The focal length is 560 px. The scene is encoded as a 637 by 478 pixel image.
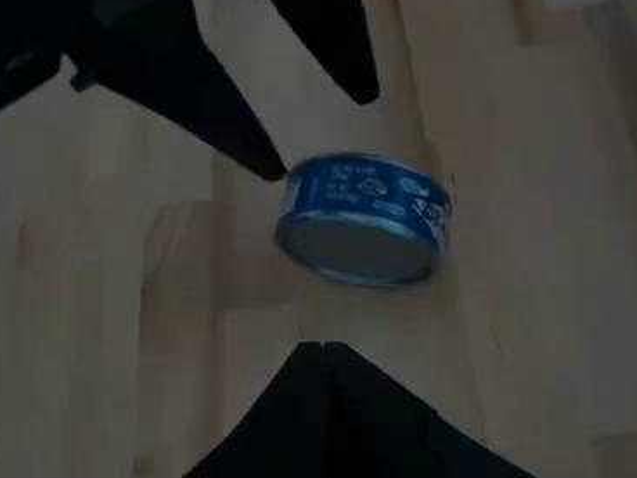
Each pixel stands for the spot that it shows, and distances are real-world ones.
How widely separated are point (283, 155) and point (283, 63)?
7.9 cm

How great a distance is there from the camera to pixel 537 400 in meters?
0.286

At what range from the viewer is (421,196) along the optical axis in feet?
0.847

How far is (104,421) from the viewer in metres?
0.306

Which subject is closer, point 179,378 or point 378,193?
point 378,193

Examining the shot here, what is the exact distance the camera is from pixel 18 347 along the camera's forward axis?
13.13 inches

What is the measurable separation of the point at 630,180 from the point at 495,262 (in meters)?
0.090

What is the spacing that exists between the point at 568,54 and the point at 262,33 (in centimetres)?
20.9

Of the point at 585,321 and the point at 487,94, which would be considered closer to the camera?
the point at 585,321

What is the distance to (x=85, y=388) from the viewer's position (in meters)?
0.316

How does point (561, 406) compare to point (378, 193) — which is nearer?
point (378, 193)

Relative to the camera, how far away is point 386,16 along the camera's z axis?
414 mm

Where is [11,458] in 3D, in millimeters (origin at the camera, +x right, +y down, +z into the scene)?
(-177, 126, 302)

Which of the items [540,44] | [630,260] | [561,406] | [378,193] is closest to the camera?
[378,193]

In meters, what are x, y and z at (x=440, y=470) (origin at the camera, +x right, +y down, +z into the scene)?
(0.013, 0.024, 0.060)

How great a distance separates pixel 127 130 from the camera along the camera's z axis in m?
0.399

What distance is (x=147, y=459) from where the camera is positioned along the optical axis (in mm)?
294

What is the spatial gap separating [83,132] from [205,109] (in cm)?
25.6

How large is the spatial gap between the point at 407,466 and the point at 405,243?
0.201m

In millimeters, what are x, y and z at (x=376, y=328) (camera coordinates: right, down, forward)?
(31, 49, 312)

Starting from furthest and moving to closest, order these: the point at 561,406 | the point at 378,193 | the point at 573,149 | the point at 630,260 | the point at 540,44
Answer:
the point at 540,44
the point at 573,149
the point at 630,260
the point at 561,406
the point at 378,193

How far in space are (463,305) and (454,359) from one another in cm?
3.0

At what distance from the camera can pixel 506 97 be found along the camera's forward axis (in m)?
0.369
